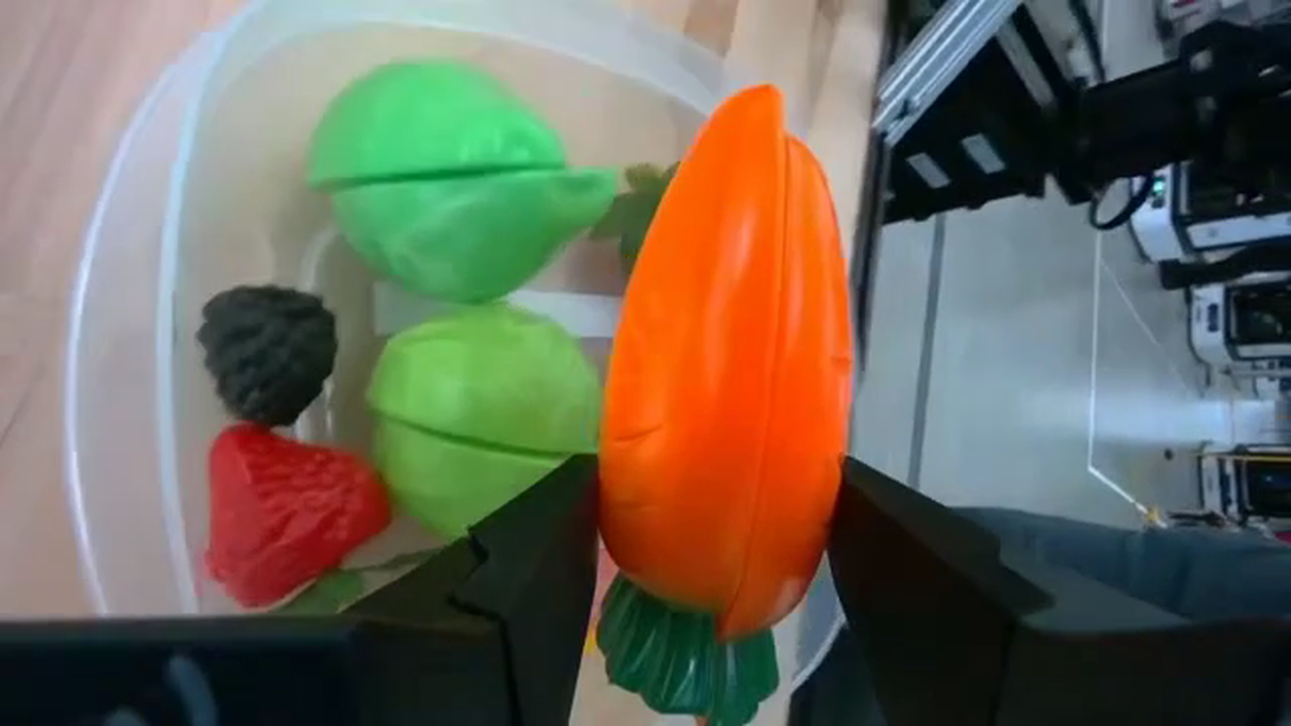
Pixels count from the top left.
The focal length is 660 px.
<question>Tell me the distance between the camera and the red strawberry. In millimeters, please. Number only.</question>
<answer>118</answer>
<question>Tell me the distance between the camera and the dark knobbly berry. In millimeters, please. Number only.</question>
<answer>121</answer>
<question>Tell me the distance between the camera and the orange carrot. In millimeters, please. Number only.</question>
<answer>86</answer>
<question>Tell me the distance between the camera and the tupperware. In millimeters, please. Number only.</question>
<answer>139</answer>
<question>How far should the jaws open to grab the orange carrot (millimeters)? Number only.</question>
<answer>34</answer>
<question>Please tell me how long the orange carrot is. In millimeters, please. Number only.</question>
<answer>77</answer>
<question>Roughly how far is the orange carrot at (721, 345) from the dark knobbly berry at (267, 347) in the actual scene (millimeters)? Number only.</question>
<answer>88</answer>
